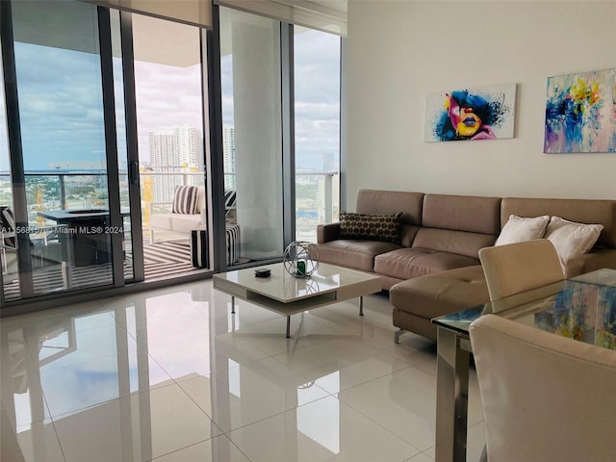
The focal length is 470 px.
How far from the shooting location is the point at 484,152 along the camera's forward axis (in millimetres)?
4273

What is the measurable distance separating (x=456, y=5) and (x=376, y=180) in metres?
1.86

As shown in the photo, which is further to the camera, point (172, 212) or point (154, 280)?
point (172, 212)

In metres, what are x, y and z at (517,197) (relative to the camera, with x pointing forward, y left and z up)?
(3.93, -1.75, 0.28)

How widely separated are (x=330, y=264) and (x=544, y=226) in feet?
5.93

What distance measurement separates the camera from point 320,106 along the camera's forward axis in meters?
6.09

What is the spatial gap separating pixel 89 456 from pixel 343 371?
4.45 feet

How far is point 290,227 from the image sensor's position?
582cm

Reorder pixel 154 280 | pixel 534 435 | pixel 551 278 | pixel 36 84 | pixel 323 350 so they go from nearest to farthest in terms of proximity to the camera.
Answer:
1. pixel 534 435
2. pixel 551 278
3. pixel 323 350
4. pixel 36 84
5. pixel 154 280

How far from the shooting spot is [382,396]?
2.42 m

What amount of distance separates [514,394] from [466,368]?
529 millimetres

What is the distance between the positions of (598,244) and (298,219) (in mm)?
3449

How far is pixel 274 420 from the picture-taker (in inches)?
87.1

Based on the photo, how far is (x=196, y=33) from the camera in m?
5.27

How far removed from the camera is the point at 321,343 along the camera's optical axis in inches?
124

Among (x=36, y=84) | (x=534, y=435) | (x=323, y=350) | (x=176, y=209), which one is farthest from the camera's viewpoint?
(x=176, y=209)

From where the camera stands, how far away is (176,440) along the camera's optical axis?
2.06m

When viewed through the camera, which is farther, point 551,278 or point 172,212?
point 172,212

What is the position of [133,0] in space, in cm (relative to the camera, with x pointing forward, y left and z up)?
(415, 154, 203)

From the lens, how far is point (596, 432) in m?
0.84

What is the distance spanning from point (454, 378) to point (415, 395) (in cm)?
106

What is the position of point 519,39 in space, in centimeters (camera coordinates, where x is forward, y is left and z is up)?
(394, -177, 160)
